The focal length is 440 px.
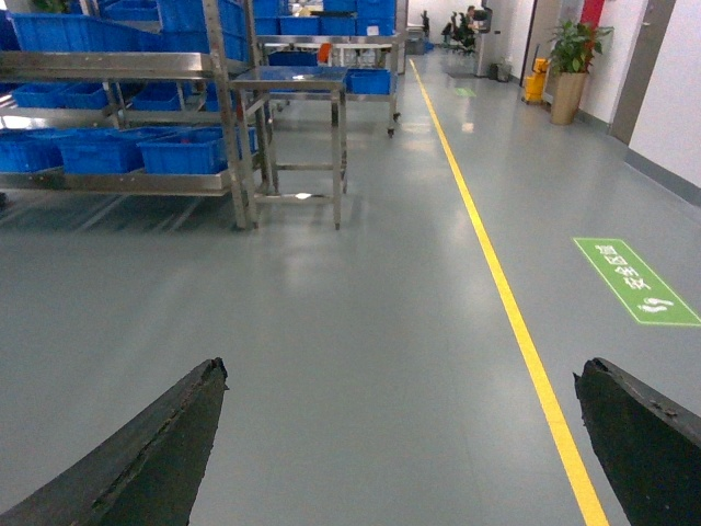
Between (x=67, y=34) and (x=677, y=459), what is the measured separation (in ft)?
8.237

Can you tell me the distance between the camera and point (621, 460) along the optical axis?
0.283 feet

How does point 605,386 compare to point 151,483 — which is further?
point 605,386

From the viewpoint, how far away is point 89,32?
192.3 centimetres

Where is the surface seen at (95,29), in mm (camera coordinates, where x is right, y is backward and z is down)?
(-1174, -1964, -1095)

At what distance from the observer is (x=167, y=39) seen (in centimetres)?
228.9

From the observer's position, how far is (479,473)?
1.182 m

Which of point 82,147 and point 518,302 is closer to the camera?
point 518,302

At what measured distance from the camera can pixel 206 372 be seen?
91mm

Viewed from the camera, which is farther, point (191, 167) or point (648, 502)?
point (191, 167)

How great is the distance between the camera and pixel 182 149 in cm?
212.1

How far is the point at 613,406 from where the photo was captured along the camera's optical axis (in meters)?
0.088

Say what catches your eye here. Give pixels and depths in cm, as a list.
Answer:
- green rectangular floor marking [634, 283]: 201.3 cm

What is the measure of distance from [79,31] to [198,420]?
95.53 inches

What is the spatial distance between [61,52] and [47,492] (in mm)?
2488

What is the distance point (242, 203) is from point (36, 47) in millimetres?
1104

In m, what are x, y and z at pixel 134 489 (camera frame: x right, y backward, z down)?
(-0.033, -0.066, 0.032)

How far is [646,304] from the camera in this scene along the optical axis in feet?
6.145
